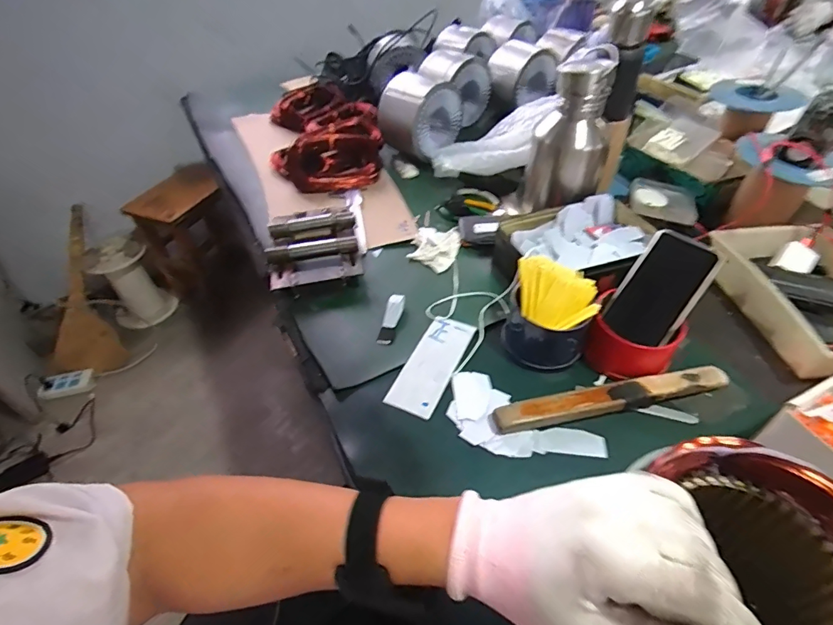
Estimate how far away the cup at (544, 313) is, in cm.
54.8
